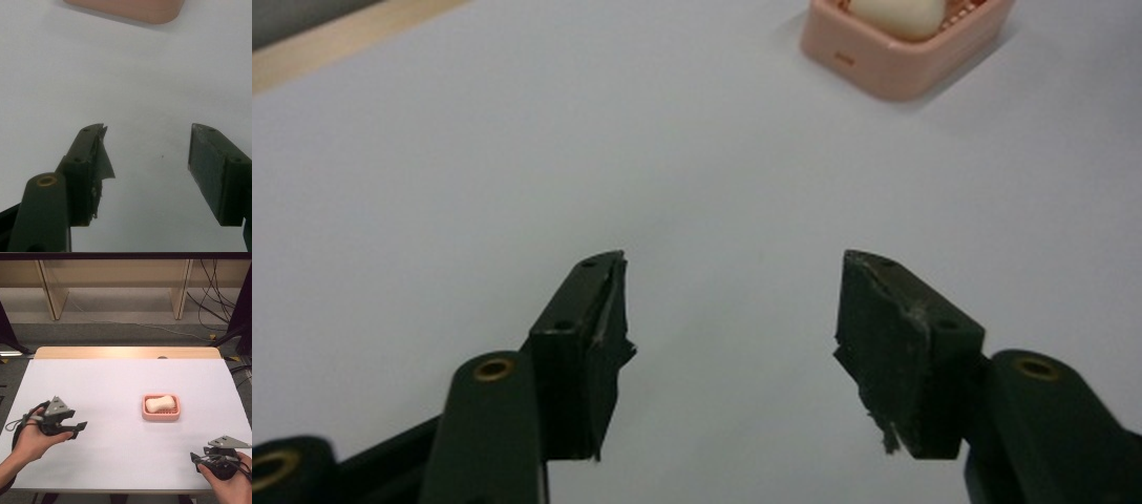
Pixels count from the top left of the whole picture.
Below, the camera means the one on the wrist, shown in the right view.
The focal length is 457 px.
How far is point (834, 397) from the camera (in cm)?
18.3
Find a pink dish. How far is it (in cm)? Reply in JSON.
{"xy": [891, 55], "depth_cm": 24.9}
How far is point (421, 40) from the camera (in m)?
0.318
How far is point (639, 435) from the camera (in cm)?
17.6
